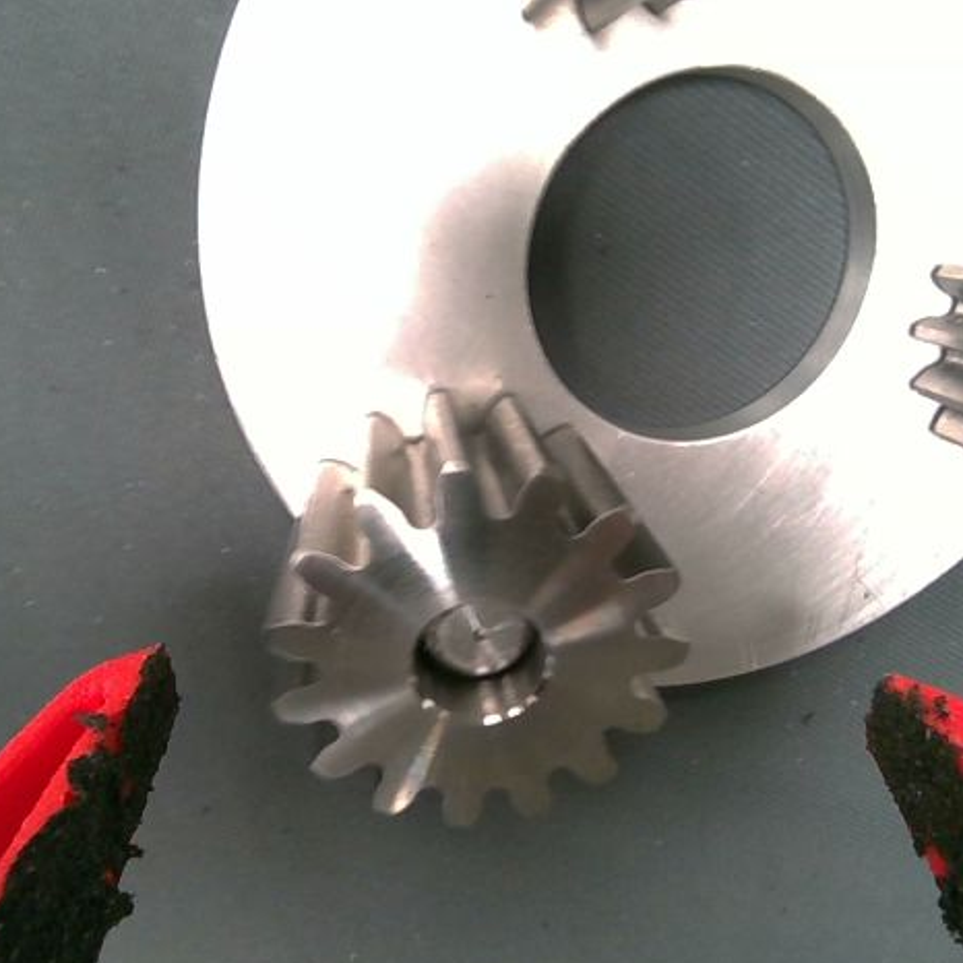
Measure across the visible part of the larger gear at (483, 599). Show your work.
Actual size ≈ 4.6 cm
Edge pixels: (307, 724), (625, 500)
Size in the image = √((625 - 307)² + (724 - 500)²) = 389 px
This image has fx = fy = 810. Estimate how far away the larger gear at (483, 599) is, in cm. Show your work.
Distance from the camera = focal length · actual size / size in the image = 810 · 4.6 / 389 = 9.6 cm
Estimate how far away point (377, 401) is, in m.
0.12
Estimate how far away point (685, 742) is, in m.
0.15
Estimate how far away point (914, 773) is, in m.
0.09
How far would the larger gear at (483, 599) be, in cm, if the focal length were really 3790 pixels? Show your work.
Distance from the camera = focal length · actual size / size in the image = 3790 · 4.6 / 389 = 44.8 cm
